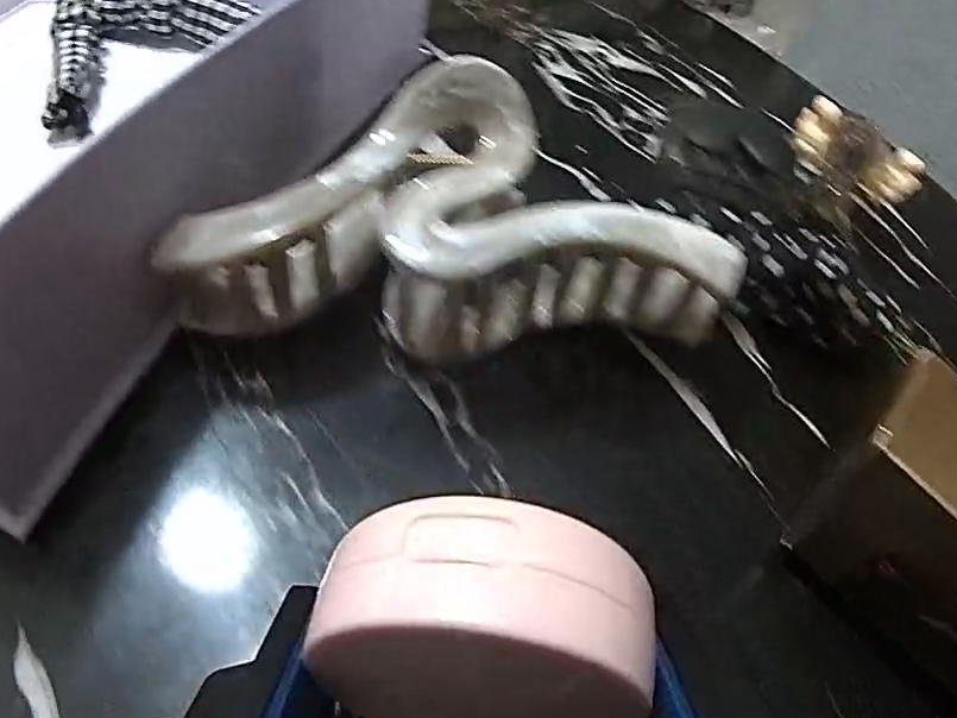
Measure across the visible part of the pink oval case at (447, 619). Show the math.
True size ≈ 4.6 cm
Edge pixels: (313, 603), (660, 646)
Apparent size = √((660 - 313)² + (646 - 603)²) = 350 px
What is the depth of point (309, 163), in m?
0.200
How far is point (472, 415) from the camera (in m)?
0.160
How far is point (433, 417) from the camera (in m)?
0.158
